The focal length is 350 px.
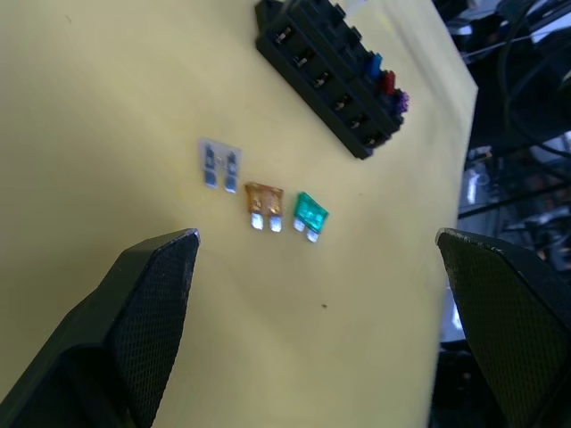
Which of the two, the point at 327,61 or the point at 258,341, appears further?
the point at 327,61

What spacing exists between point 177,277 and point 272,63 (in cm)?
14.8

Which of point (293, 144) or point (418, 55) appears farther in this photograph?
point (418, 55)

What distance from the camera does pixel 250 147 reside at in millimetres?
155

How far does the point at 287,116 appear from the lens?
188mm

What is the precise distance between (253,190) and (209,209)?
0.03 metres

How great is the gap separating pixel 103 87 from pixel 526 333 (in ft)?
0.44

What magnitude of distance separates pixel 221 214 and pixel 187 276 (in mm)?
44

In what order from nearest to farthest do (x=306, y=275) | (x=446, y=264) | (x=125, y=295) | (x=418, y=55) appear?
(x=125, y=295) < (x=446, y=264) < (x=306, y=275) < (x=418, y=55)

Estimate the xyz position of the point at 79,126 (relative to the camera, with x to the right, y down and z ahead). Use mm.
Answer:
(-62, -26, 106)

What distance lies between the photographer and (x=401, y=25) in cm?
41.1

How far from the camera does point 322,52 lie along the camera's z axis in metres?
0.19

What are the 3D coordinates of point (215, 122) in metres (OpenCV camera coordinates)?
(-0.029, -0.037, 0.146)

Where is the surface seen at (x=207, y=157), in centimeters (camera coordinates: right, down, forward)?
(-3.0, -2.1, 13.6)

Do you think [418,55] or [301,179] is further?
[418,55]

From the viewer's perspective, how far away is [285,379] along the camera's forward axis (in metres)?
0.12

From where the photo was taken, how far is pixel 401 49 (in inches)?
14.79

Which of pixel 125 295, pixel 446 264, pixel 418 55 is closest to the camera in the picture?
pixel 125 295

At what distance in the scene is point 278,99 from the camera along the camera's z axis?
0.19m

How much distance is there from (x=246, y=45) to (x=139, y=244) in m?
0.14

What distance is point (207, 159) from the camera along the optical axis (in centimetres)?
13.6

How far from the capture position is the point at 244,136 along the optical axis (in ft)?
0.51

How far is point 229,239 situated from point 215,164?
0.03 m
